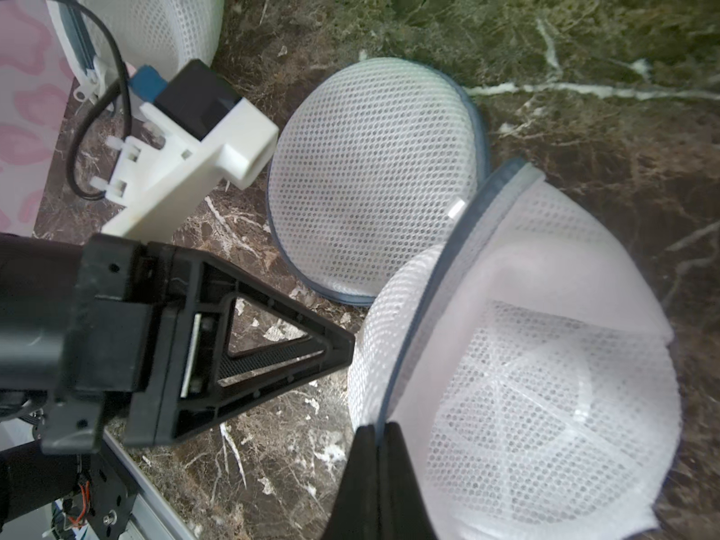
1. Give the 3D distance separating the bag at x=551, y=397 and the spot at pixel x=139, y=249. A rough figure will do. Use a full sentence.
The direct distance between the bag at x=551, y=397 and the spot at pixel x=139, y=249 works out to 20 centimetres.
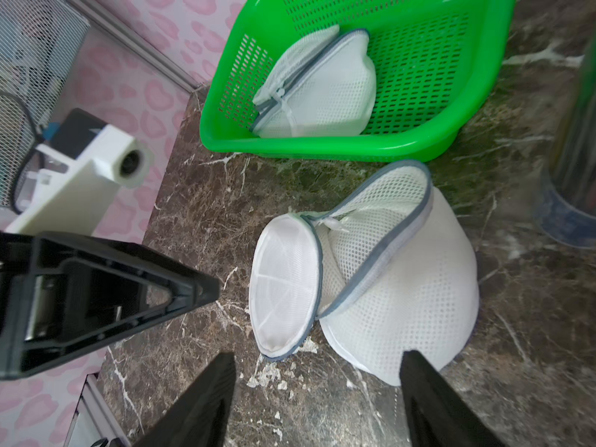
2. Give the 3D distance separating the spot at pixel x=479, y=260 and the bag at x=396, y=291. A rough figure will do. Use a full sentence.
The direct distance between the spot at pixel x=479, y=260 and the bag at x=396, y=291 works out to 10 centimetres.
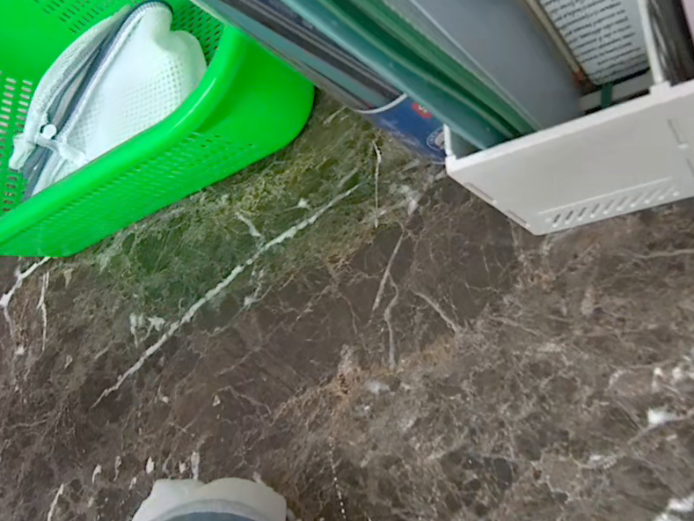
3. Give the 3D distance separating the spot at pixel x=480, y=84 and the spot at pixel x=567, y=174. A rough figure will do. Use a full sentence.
The direct distance between the spot at pixel x=480, y=84 and the spot at pixel x=567, y=174 works out to 6 centimetres.
